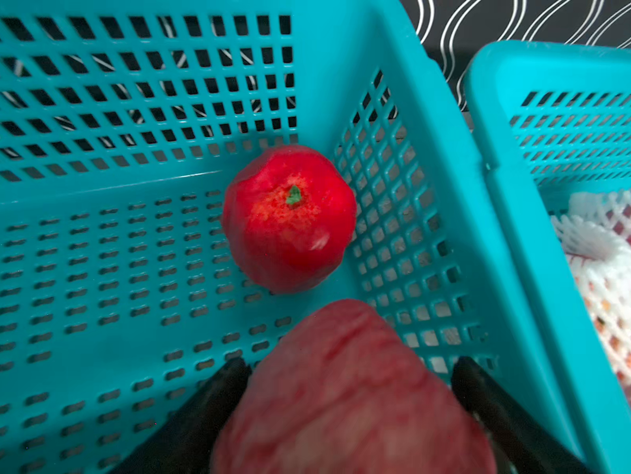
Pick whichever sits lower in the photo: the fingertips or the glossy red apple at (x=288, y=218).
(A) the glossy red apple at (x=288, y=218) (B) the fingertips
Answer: (B) the fingertips
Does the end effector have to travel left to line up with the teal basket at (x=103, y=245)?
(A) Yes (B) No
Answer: (A) Yes
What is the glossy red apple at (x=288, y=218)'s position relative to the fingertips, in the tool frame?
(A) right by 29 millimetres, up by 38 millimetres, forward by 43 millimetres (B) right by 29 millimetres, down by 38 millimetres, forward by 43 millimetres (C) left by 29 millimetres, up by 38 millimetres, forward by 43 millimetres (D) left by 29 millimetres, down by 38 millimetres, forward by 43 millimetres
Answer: (C) left by 29 millimetres, up by 38 millimetres, forward by 43 millimetres
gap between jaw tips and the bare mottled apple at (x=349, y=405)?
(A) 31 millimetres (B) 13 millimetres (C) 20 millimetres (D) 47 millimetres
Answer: (A) 31 millimetres
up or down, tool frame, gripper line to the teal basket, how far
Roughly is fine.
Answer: Up by 6 millimetres.
